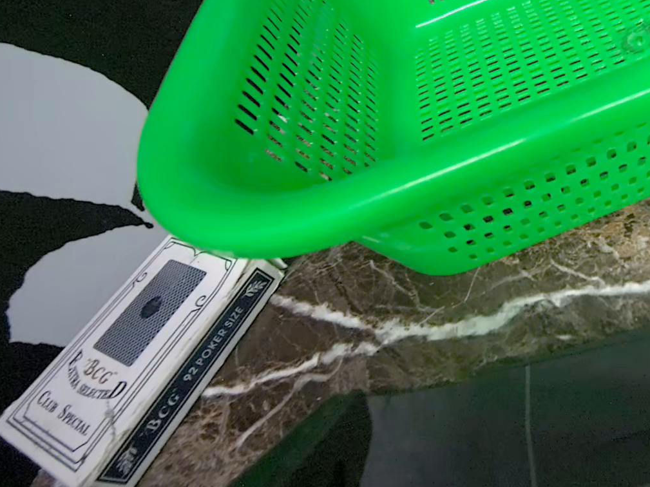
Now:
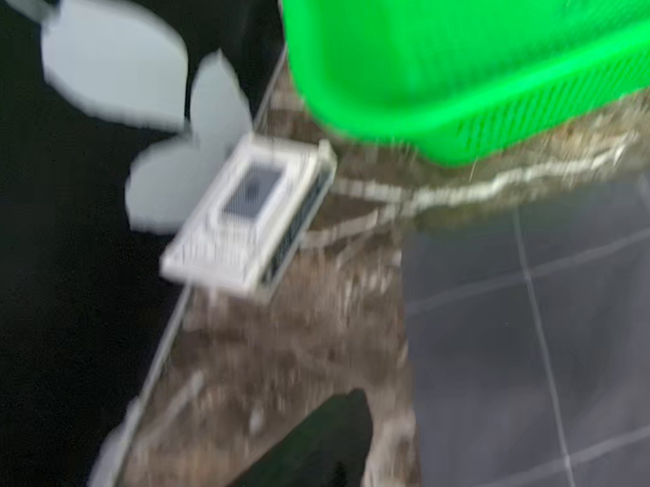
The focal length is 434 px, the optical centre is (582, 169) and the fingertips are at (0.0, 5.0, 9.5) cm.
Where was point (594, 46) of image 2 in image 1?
[649, 78]
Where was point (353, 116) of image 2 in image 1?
[206, 217]
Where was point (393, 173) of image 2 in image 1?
[357, 286]
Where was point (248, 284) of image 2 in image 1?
[82, 479]
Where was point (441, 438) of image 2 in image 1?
out of view
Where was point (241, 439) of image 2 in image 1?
out of view
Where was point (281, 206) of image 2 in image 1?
[174, 341]
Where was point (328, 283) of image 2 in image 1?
[212, 483]
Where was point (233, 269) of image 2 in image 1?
[72, 449]
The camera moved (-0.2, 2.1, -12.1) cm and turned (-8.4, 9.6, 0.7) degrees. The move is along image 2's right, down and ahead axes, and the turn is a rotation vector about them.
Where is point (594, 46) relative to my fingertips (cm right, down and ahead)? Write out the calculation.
Match in image 1: (649, 78)
Lens distortion: small, but non-square pixels can throw off triangulation
Estimated depth ≈ 23.7 cm
Right of the camera ≈ 0.6 cm
Down from the camera ≈ -6.3 cm
From the fingertips = (right, down, depth) − fingertips = (0.6, -6.3, 23.7) − (0.0, 5.0, 9.5) = (0.6, -11.3, 14.2) cm
Between the fingers? no
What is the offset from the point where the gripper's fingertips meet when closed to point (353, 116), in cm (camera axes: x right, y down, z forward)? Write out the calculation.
Match in image 1: (206, 217)
Lens distortion: small
Corrected for the turn = (206, 217) rotated by (8.4, -9.6, -0.7) degrees = (60, 162)
Shift in x = 60 − 353 = -293 px
Pixels from centre = 60 − 582 = -522 px
Depth = (focal length × move right − pixels from centre × move ahead) ÷ shift = (434 × (-0.2) − (-522) × (-12.1)) ÷ (-293) = (-86.8 − 6316.2) ÷ (-293) = -6403 ÷ (-293) = 21.9 cm
Right of the camera ≈ -11.5 cm
Down from the camera ≈ -2.5 cm
From the fingertips = (right, down, depth) − fingertips = (-11.5, -2.5, 21.9) − (0.0, 5.0, 9.5) = (-11.5, -7.5, 12.4) cm
Between the fingers? no
